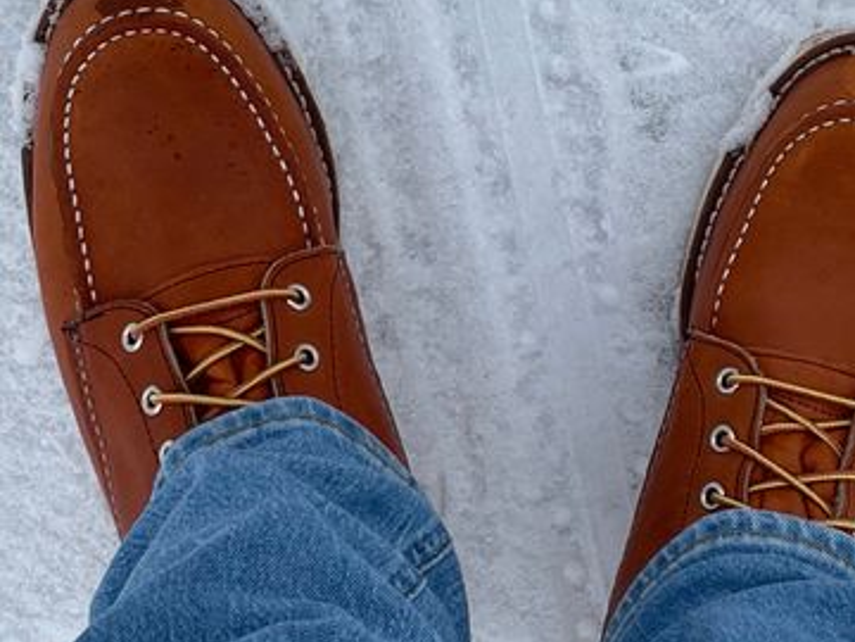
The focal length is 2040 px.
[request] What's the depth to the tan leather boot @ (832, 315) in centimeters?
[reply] about 70.6 centimeters
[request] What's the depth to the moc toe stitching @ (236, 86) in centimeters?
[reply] about 71.1 centimeters
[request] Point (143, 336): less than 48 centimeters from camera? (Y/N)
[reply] N
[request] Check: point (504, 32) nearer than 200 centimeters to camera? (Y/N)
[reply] Y
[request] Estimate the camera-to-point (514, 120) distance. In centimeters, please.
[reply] about 73.6 centimeters
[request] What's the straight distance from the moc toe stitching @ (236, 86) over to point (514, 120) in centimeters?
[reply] about 10.0 centimeters
